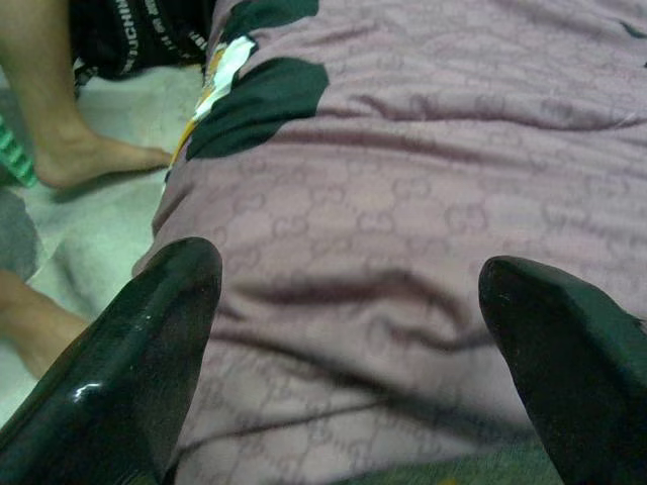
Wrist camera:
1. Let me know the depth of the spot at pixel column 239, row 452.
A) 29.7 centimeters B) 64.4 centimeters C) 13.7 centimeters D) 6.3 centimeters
C)
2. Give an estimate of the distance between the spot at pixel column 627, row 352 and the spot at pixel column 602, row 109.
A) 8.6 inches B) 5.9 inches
A)
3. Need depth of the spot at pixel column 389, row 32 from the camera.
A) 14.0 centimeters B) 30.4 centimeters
B)
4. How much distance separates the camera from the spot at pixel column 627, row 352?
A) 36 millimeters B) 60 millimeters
B)
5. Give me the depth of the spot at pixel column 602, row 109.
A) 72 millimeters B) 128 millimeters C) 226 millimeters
C)
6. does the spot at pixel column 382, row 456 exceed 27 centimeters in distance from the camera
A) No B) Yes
A)
